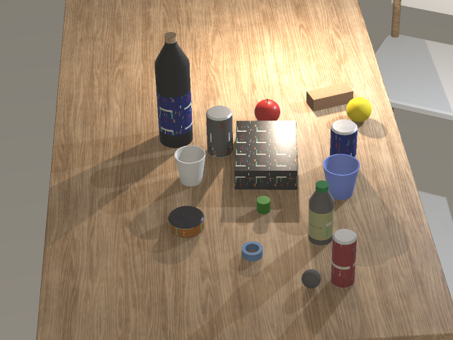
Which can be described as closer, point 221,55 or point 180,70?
point 180,70

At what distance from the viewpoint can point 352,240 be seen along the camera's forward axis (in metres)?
2.650

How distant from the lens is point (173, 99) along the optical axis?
3085 millimetres

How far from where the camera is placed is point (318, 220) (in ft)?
9.198

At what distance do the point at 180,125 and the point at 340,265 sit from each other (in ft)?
2.191

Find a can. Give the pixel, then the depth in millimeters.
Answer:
(219, 131), 3081 millimeters

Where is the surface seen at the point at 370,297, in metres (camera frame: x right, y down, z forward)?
(0.318, 0.280, 2.700)

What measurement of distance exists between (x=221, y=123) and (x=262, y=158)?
140mm

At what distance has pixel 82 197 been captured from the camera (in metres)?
3.011

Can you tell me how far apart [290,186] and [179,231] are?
323 mm

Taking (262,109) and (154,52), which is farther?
(154,52)

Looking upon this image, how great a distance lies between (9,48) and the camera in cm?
517.5

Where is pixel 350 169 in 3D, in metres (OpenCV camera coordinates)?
(0.304, -0.001, 2.998)

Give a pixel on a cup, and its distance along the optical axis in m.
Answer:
[190,164], 2.986 m

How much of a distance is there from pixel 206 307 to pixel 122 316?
183mm

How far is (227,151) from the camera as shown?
3126 millimetres

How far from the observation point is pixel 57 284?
275.6 cm

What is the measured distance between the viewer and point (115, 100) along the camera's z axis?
3360 mm

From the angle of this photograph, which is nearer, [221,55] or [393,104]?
[221,55]
